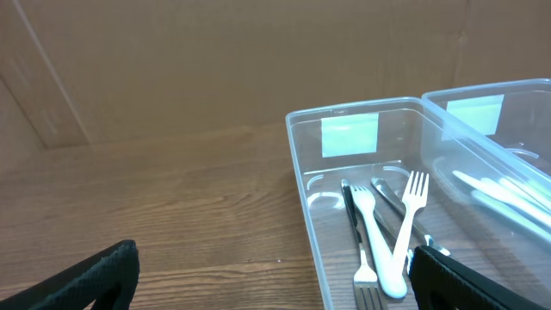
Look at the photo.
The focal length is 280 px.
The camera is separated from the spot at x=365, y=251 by 29.4 centimetres.
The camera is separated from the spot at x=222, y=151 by 53.0 centimetres.
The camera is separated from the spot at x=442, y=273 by 7.7 centimetres.
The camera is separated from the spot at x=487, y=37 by 54.6 centimetres.
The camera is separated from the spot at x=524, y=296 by 23.4 centimetres.
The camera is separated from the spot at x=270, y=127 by 59.8 centimetres.
